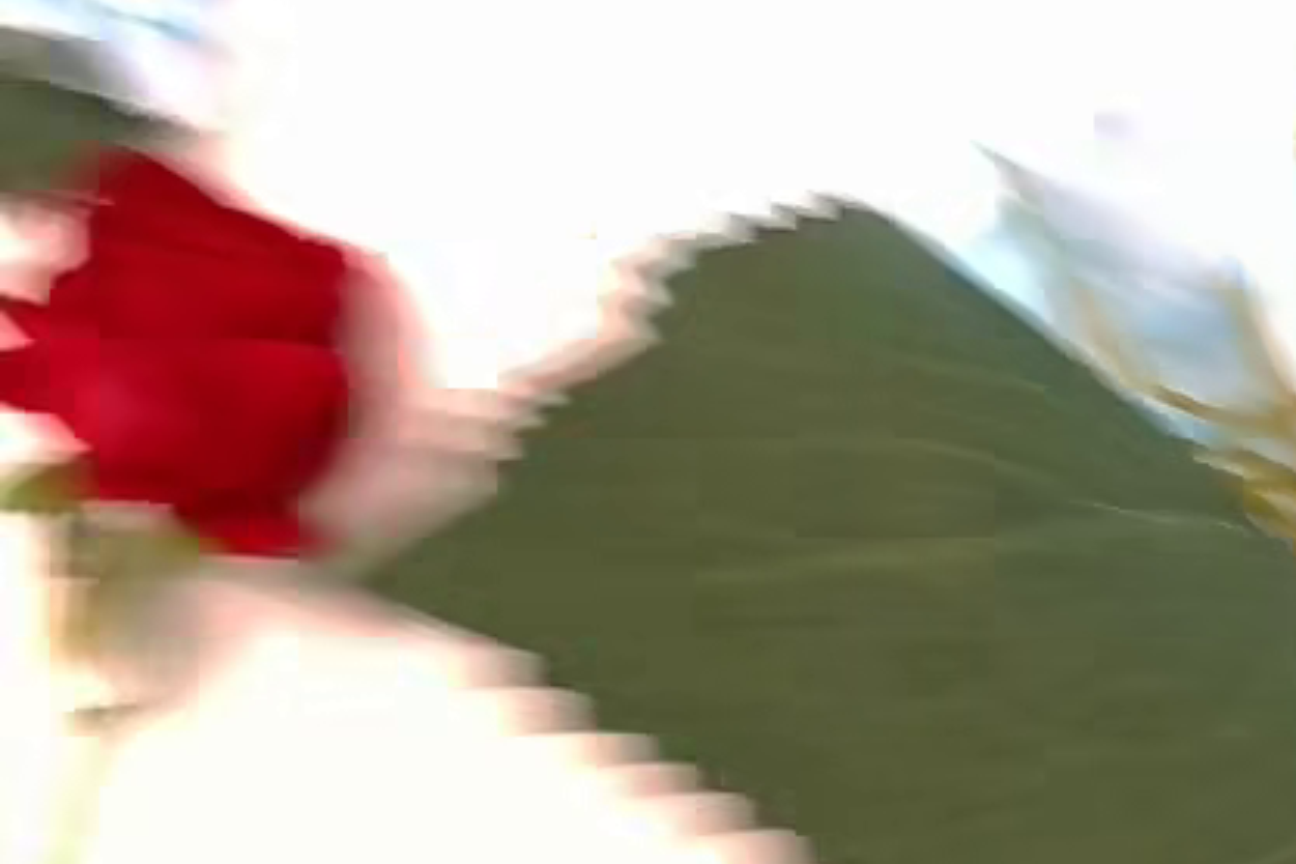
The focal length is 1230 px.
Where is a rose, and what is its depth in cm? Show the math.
Pixel: (194, 355)
Edge pixels: (129, 501), (245, 210)
Size in the image = sqrt((245 - 129)^2 + (501 - 210)^2) = 313 px
True size: about 6.7 cm
Depth = focal length * true size / size in the image = 1230 * 6.7 / 313 = 26.3 cm
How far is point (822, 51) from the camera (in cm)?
23.7
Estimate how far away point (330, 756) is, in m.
0.304
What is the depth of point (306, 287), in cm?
25.0
